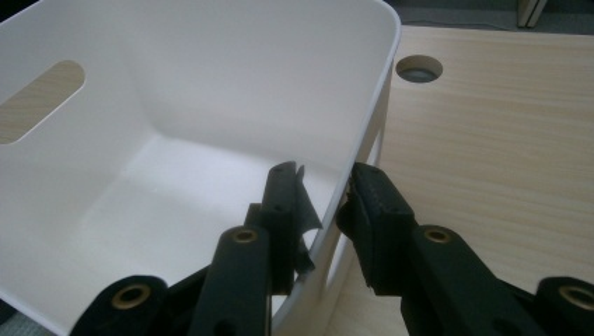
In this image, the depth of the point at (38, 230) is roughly 240 millimeters.
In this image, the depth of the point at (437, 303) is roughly 55 millimeters.
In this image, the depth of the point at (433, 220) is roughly 236 millimeters.
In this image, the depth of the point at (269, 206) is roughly 76 millimeters.
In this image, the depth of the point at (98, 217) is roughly 272 millimeters.
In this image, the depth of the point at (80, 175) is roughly 265 millimeters.
